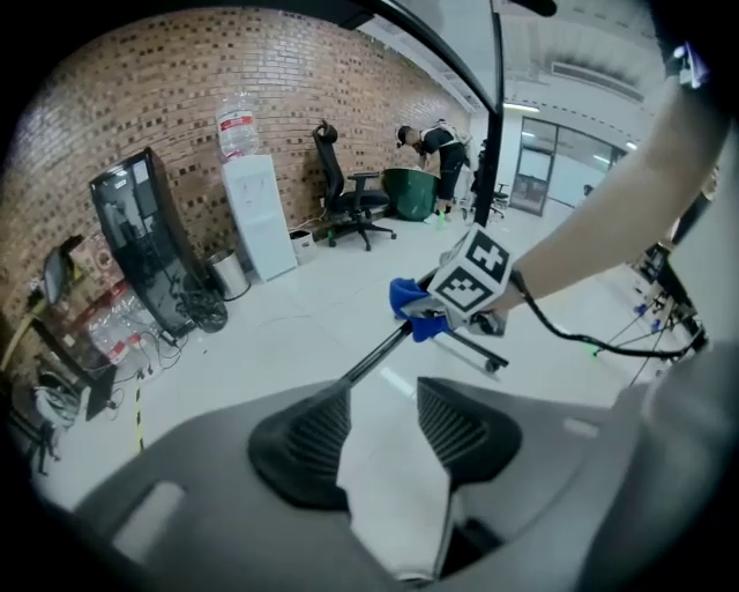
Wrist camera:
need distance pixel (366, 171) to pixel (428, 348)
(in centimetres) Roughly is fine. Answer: 187 centimetres
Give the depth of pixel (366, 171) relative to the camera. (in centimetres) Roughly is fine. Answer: 165 centimetres
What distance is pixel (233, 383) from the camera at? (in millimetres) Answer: 535 millimetres
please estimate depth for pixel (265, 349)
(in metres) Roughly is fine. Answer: 0.67 metres
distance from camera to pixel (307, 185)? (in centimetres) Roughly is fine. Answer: 127 centimetres
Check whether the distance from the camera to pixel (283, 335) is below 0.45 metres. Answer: No
